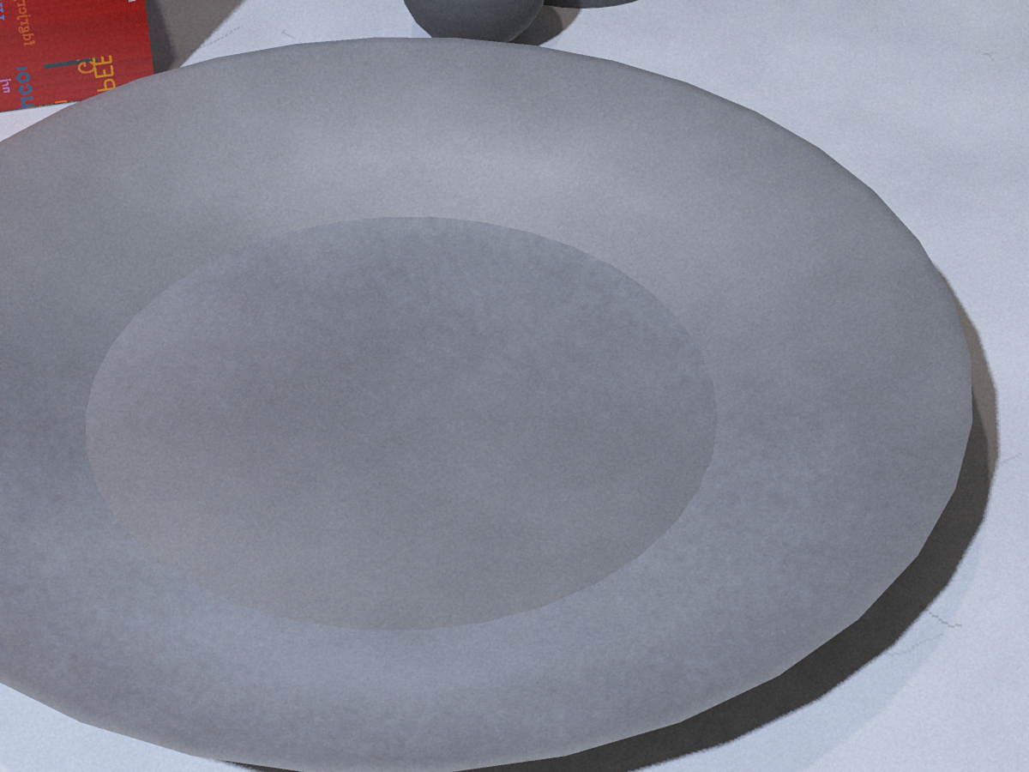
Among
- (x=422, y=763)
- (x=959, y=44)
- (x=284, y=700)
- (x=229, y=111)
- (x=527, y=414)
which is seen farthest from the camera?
(x=959, y=44)

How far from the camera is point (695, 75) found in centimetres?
51.2

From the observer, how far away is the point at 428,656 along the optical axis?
345mm

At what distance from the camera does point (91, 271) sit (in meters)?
0.428

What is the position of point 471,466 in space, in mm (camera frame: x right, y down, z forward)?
(-9, 16, 388)

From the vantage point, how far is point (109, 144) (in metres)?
0.448

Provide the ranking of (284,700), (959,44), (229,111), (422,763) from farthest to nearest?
(959,44), (229,111), (284,700), (422,763)

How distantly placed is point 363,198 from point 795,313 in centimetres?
10.8

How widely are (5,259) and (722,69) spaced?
0.200 metres

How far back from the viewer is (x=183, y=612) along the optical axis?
1.155 ft

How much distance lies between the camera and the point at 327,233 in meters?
0.448

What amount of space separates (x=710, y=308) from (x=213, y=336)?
0.356 feet

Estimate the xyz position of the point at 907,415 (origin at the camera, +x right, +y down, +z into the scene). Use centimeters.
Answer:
(7.7, 0.6, 37.8)

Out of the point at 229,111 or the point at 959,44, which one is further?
the point at 959,44

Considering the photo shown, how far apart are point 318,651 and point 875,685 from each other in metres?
0.101

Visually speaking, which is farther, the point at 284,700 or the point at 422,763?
the point at 284,700

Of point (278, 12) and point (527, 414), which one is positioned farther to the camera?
point (278, 12)

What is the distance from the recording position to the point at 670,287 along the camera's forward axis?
1.418 ft

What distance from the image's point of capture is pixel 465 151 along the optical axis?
463 mm

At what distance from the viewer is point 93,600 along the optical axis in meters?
0.349

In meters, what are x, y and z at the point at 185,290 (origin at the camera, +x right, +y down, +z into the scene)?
(-0.073, -0.021, 0.431)

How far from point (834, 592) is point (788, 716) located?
0.082ft

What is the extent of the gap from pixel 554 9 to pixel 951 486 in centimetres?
23.0
